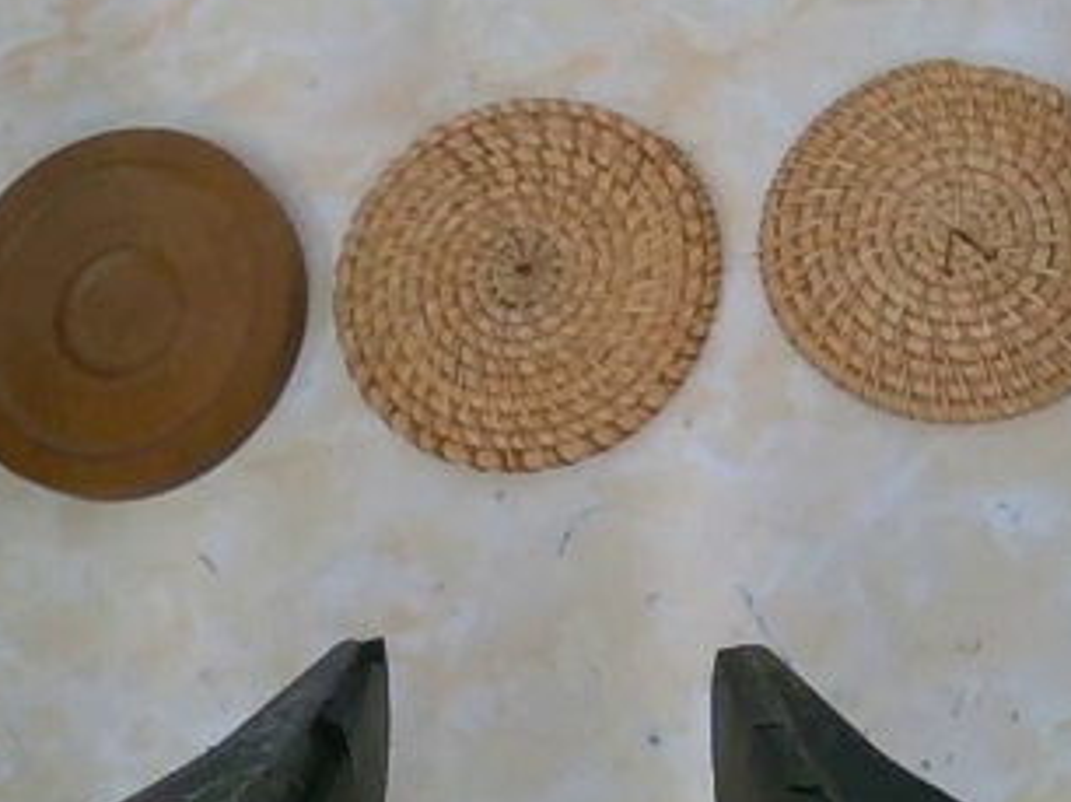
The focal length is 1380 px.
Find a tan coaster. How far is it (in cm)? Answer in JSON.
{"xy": [526, 281], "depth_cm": 37.1}
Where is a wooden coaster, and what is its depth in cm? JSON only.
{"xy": [131, 285], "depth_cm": 39.3}
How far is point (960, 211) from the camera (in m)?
0.352
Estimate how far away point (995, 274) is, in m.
0.346
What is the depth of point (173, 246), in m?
0.391
